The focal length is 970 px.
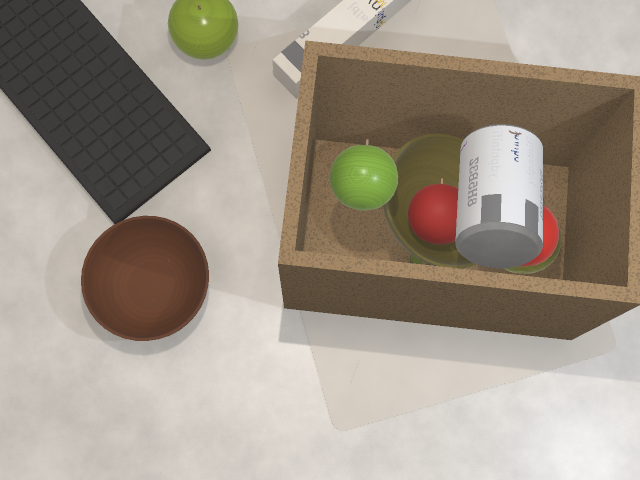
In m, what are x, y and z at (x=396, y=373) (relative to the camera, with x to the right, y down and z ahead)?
(0.079, 0.137, 0.994)

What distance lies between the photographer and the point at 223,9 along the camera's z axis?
1.019m

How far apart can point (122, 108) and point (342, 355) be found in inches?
13.95

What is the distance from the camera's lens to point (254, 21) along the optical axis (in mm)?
1087

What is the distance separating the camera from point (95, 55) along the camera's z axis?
3.466 ft

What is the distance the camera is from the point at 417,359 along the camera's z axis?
998mm

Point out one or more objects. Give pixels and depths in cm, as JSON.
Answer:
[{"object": "can", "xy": [500, 197], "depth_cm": 81.5}, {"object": "keyboard", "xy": [93, 104], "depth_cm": 104.6}]

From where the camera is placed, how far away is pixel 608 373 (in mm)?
998

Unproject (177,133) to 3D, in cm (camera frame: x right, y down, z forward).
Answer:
(-15.3, -11.4, 103.6)

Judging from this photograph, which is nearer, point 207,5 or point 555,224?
point 555,224

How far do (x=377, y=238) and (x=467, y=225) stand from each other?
216 millimetres

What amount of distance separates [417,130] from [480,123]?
0.228ft

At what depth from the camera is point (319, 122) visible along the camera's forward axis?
99.8 cm

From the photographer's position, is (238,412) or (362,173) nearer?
(362,173)

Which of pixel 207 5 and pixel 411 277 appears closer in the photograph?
pixel 411 277

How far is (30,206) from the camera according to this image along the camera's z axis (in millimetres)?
1033

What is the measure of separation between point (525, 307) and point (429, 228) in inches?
4.78

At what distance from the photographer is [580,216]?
0.972 m
